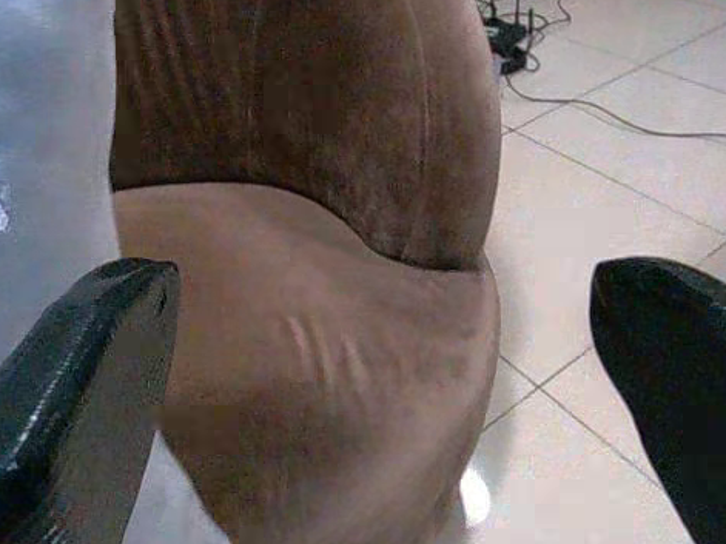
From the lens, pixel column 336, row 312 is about 604 mm away.
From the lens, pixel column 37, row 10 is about 167 mm away.
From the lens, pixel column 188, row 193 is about 767 mm away.
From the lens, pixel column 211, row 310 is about 591 mm away.
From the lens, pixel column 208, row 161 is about 782 mm away.
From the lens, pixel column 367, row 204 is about 647 mm away.
